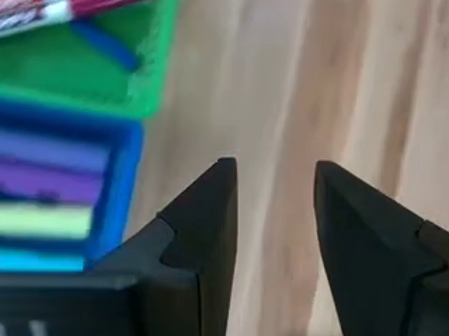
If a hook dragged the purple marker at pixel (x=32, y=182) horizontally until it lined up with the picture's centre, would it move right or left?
right
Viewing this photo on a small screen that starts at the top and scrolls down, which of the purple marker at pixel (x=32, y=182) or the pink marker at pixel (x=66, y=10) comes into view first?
the pink marker
